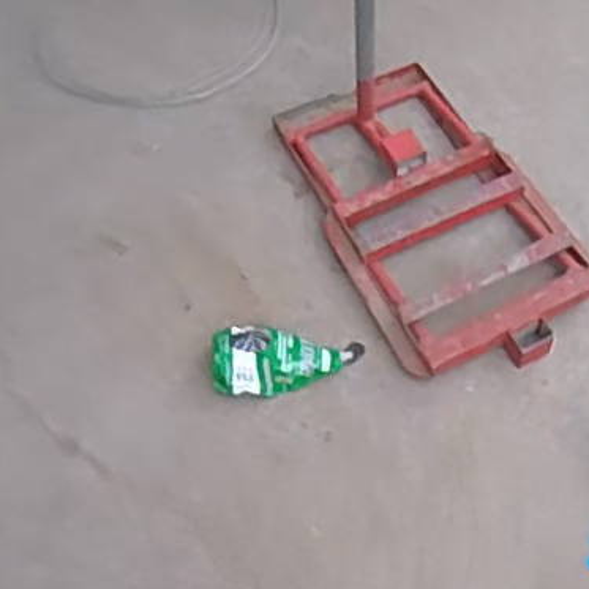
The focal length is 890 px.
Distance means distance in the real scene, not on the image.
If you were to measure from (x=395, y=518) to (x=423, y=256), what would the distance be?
0.413 meters

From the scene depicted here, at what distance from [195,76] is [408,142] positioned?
44.7 centimetres

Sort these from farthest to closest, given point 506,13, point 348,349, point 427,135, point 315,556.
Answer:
point 506,13 > point 427,135 > point 348,349 > point 315,556

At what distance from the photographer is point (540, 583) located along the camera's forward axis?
1139 mm

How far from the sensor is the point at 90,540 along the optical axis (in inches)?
48.15

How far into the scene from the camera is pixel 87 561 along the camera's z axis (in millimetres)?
1212

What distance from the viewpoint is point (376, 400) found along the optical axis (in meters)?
1.296

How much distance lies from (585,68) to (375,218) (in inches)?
21.99

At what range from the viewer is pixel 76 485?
1267 millimetres

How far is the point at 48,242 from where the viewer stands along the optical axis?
1.523 m

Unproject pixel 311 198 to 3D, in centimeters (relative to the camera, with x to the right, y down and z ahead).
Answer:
(3.1, -16.2, 148.4)

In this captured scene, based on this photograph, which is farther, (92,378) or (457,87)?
(457,87)

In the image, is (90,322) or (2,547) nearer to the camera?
(2,547)

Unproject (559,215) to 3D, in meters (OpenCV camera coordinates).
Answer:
(0.436, -0.129, 1.421)

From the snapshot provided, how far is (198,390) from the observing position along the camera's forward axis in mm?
1342

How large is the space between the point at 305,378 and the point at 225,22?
0.780 metres

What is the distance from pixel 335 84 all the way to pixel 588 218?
0.531 meters

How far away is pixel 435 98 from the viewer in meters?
1.579

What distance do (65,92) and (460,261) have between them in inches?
31.32

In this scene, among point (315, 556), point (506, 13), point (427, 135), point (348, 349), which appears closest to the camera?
point (315, 556)

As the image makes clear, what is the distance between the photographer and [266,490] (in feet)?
4.059

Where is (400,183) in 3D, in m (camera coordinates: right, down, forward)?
(0.175, -0.182, 1.448)

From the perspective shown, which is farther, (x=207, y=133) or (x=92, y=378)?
(x=207, y=133)
